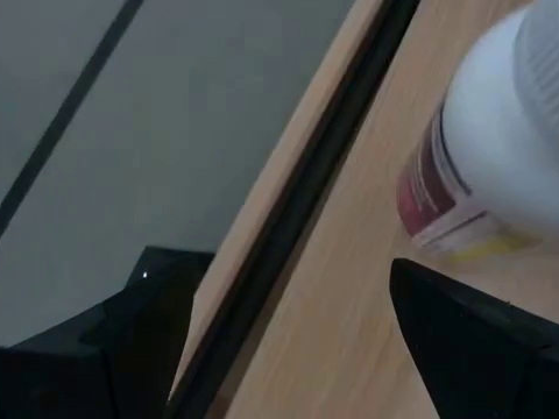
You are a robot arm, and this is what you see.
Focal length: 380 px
In this picture, how far from the camera is the bigger white bottle @ (543,128)?
=> The bigger white bottle @ (543,128) sits about 3 inches away.
Pixel (182,163) or pixel (525,207), which one's closer?
=> That's pixel (525,207).
Report the depth difference of pixel (150,177) with respect to pixel (301,121).
=> It's 36 inches farther away.
Work out how far the bigger white bottle @ (543,128) is from pixel (301,121).
=> They're about 6 inches apart.
How far does the camera sit from pixel (171,176)?
=> Close to 45 inches.
